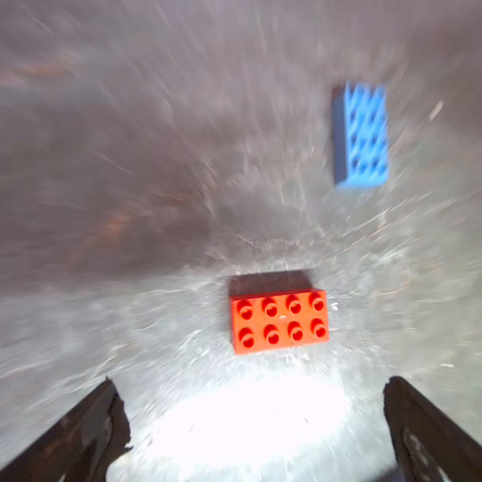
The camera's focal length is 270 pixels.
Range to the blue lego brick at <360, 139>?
19.5 cm.

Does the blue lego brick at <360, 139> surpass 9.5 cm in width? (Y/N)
N.

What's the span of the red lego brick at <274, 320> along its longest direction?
Estimated 6.5 cm.

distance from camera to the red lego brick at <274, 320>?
The camera is 17.5 cm from the red lego brick at <274, 320>.

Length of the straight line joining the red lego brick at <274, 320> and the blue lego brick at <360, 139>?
It comes to 13.4 cm.

